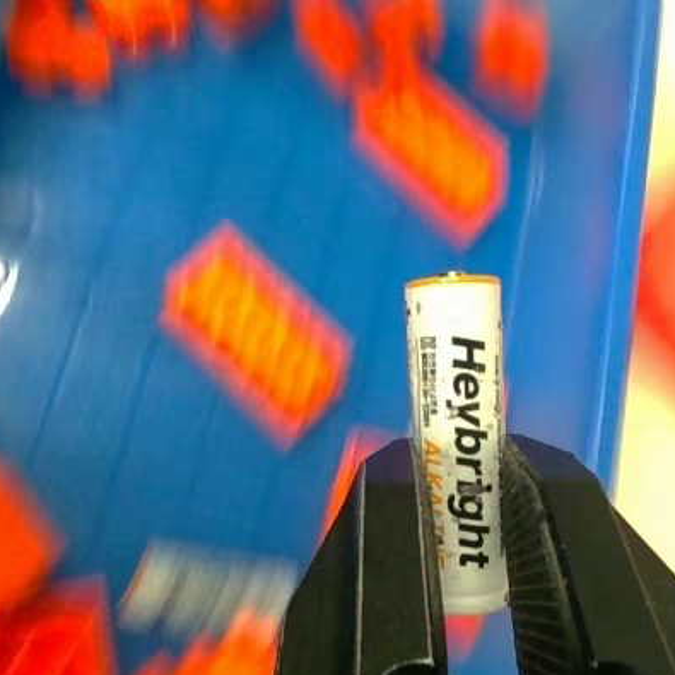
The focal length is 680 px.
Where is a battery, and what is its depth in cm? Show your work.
Position in the image: (455, 308)
Opposite edges: (451, 272), (466, 612)
Size in the image = √((466 - 451)² + (612 - 272)²) = 340 px
True size ≈ 4.7 cm
Depth = focal length × true size / size in the image = 680 × 4.7 / 340 = 9.4 cm
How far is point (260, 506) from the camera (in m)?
0.210
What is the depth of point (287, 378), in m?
0.221
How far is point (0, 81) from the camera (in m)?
0.206
